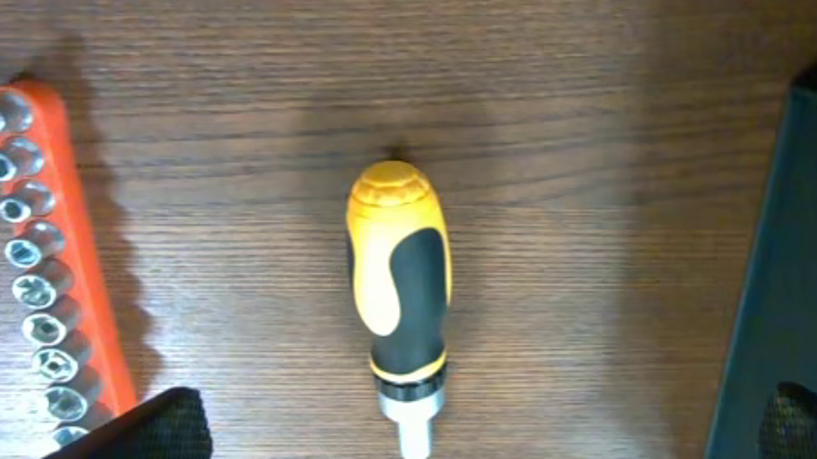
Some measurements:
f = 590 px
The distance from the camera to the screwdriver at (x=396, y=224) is 16 cm.
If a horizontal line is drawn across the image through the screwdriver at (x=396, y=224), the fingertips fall below it.
